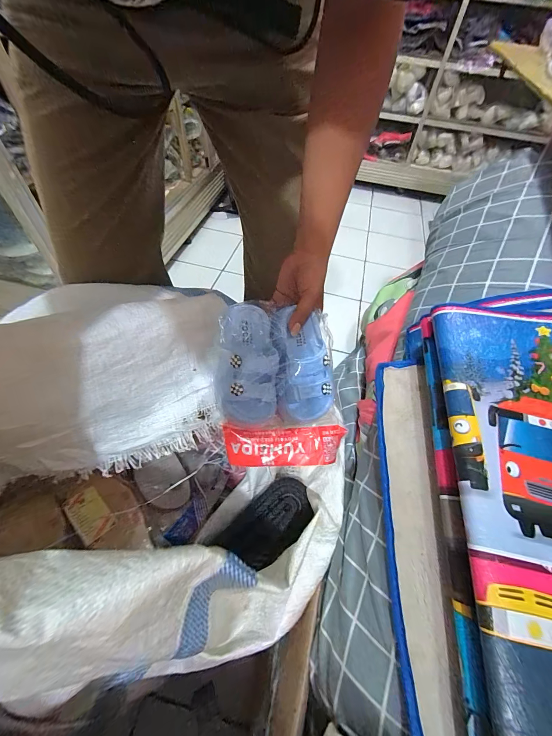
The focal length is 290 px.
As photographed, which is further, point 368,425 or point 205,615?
point 368,425

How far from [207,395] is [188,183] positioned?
4.015 feet

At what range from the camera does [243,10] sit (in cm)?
31.5

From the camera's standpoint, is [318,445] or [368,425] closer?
[318,445]

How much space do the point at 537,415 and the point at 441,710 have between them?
25.9cm

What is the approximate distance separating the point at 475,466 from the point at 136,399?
0.41 meters

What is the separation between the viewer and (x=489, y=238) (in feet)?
1.41

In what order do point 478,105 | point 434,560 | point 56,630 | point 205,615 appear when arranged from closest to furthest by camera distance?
point 56,630, point 434,560, point 205,615, point 478,105

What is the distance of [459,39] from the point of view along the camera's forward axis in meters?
1.35

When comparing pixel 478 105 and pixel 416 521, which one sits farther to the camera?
pixel 478 105

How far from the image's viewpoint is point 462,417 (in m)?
0.27

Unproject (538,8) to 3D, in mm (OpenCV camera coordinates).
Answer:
(1094, -1500, 1208)

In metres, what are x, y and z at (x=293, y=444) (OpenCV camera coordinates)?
(0.022, 0.100, 0.379)

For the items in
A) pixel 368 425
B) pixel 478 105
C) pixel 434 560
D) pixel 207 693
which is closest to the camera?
pixel 434 560

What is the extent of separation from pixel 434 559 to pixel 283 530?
214mm

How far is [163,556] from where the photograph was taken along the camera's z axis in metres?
0.25

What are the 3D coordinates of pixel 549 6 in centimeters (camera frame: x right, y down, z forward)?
(113.5, -150.2, 120.1)

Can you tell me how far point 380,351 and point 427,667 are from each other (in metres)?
0.40

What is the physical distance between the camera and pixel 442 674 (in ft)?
0.78

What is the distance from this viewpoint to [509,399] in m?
0.28

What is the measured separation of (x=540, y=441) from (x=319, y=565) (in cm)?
27.7

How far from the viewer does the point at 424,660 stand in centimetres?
24.5

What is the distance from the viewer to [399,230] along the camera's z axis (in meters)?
1.73
